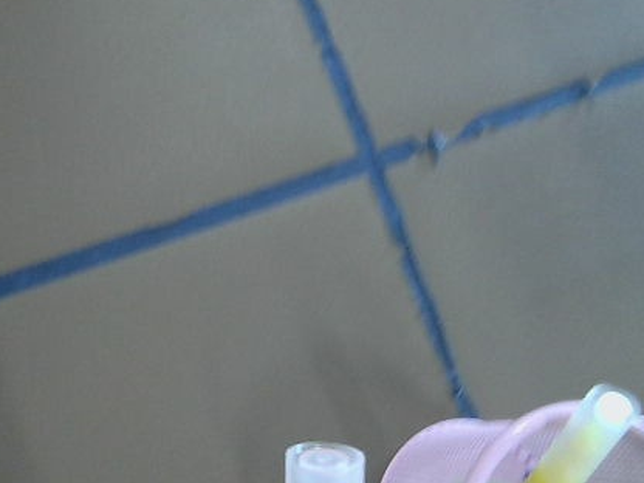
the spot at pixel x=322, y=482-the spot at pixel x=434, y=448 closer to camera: the spot at pixel x=322, y=482
